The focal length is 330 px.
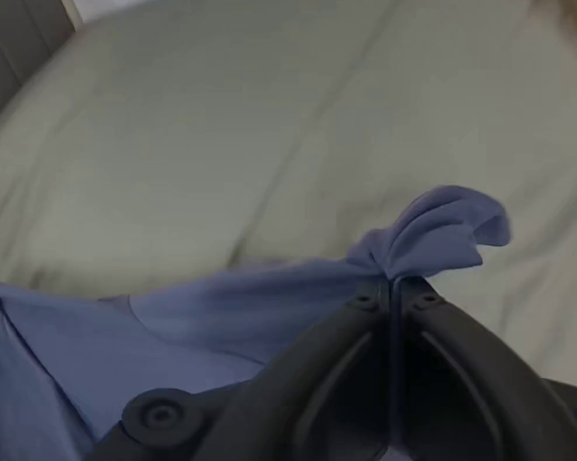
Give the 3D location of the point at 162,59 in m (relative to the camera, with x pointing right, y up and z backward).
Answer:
(-0.239, 0.275, -0.515)

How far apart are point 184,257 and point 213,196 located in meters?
0.065

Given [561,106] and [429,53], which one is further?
[429,53]

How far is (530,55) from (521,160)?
19.2 centimetres

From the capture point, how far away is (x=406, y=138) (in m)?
0.288

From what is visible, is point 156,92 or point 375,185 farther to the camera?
point 156,92

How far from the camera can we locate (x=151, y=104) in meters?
0.441

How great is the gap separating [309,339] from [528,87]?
368 millimetres

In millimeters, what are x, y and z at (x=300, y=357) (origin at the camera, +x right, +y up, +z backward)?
(1, -30, -77)

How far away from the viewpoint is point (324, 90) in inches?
13.89

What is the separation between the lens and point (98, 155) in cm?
41.8

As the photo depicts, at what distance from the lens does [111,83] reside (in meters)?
0.529

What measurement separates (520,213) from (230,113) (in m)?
0.324

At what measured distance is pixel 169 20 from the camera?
62.3cm

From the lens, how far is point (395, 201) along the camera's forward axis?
262mm

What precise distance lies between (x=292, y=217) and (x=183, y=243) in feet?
0.347

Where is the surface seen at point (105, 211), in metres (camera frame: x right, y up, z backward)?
(-0.212, 0.009, -0.357)

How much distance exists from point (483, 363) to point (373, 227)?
20.0 cm

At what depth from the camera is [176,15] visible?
63.2 cm

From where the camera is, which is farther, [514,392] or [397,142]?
[397,142]

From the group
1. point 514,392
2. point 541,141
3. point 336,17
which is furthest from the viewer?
point 336,17

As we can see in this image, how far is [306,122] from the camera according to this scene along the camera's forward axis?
1.097 feet

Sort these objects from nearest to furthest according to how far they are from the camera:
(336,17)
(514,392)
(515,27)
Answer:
1. (514,392)
2. (515,27)
3. (336,17)
